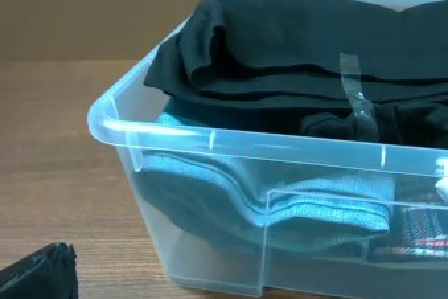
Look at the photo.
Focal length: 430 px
- Is the container at (290, 256) less than 8 centimetres away from the gripper tips or not?
- no
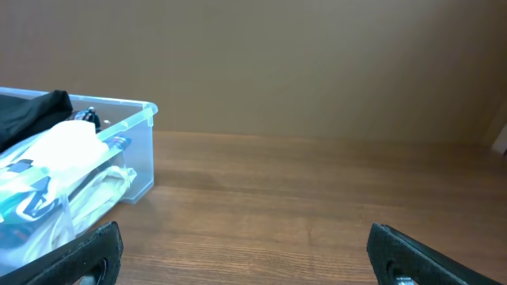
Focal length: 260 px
- Is the black garment at (28, 115) less than 31 centimetres away from the gripper tips or not?
- no
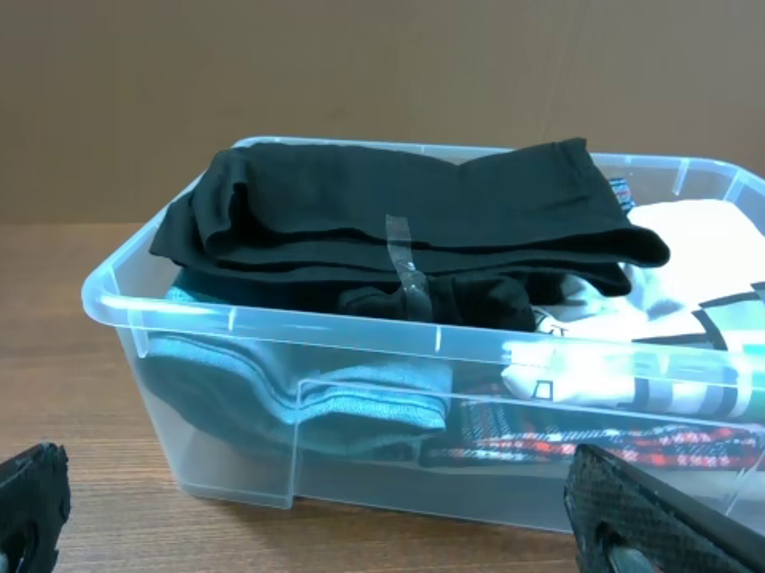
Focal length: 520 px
- Is the black garment at (513, 214) less than 10 centimetres away from the gripper tips or not?
- no
